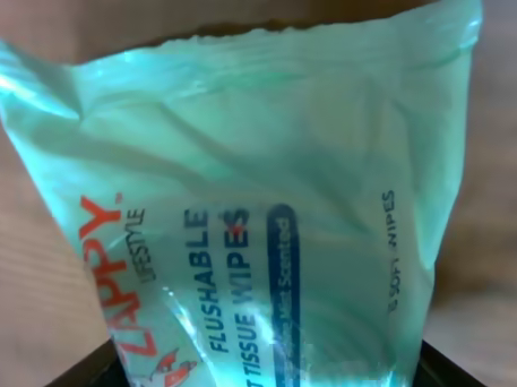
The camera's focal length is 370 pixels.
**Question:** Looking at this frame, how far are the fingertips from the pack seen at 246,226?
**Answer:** The fingertips are 44 millimeters from the pack seen at 246,226.

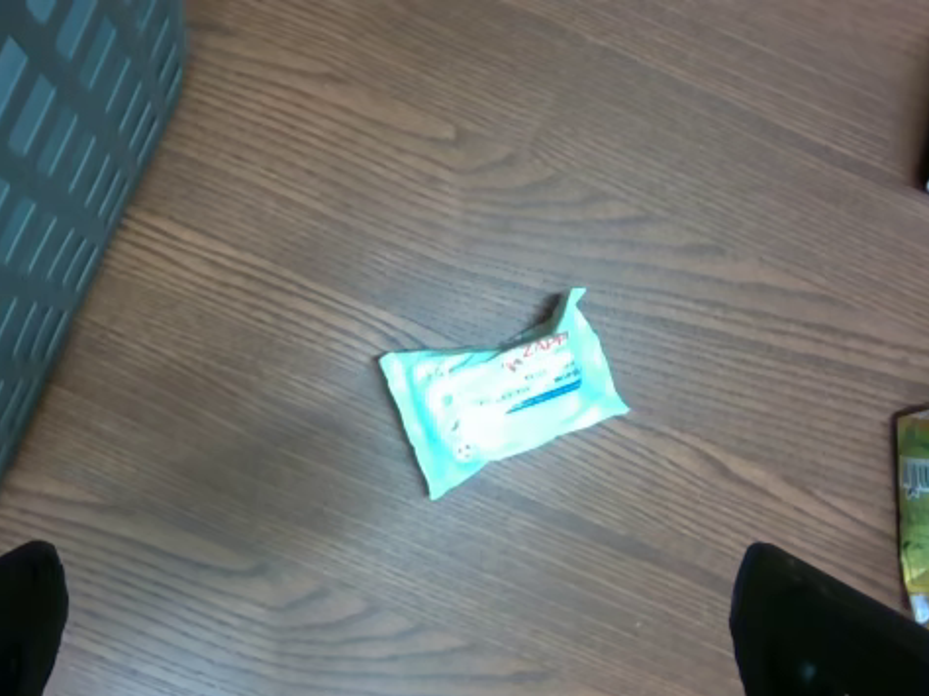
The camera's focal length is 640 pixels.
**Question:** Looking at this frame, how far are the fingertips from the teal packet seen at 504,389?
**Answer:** The fingertips are 263 millimeters from the teal packet seen at 504,389.

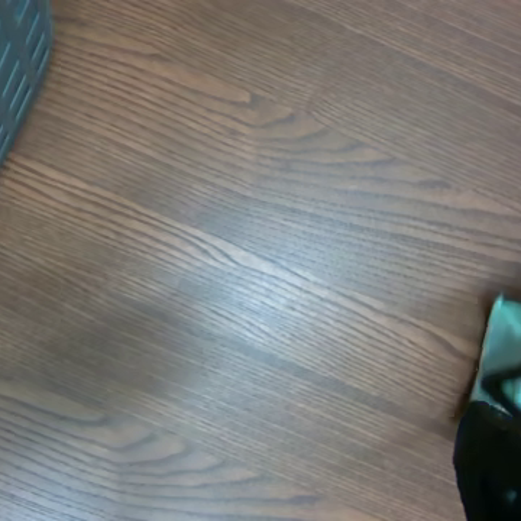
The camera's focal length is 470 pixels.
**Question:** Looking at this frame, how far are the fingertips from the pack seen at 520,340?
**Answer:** The fingertips are 397 millimeters from the pack seen at 520,340.

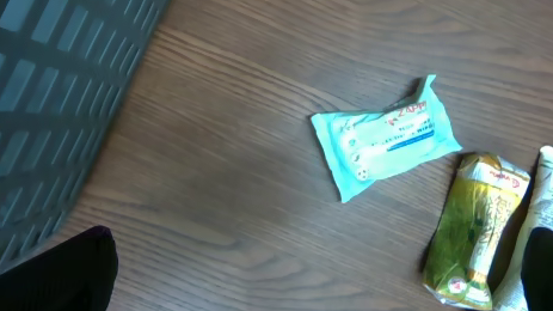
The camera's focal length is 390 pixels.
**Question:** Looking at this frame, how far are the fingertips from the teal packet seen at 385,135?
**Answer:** The fingertips are 263 millimeters from the teal packet seen at 385,135.

